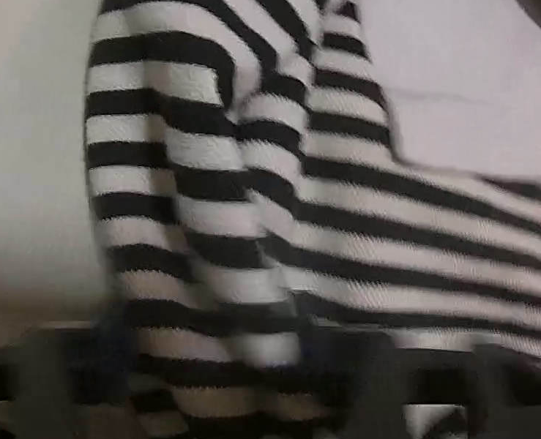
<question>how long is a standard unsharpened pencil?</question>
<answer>About 19 cm, or 7.5 inches.</answer>
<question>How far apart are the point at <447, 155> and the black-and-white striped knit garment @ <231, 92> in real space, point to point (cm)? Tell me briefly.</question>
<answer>From the point at <447, 155> to the black-and-white striped knit garment @ <231, 92> it is 10.1 cm.</answer>
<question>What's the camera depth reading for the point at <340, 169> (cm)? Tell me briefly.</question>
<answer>From the viewpoint of this photo, the point at <340, 169> is 18.6 cm away.</answer>
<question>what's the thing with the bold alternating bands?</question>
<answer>It's a knit garment, probably a sweater or cardigan.</answer>
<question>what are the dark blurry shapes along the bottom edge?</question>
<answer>Probably parts of the gripper</answer>
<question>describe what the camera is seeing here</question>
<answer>A close, slightly blurry view of striped knit clothing with folds running down its left side. There's a plain pale surface on the left and a smooth whitish area at the upper right. Dark out-of-focus shapes, likely the gripper, cross the bottom.</answer>
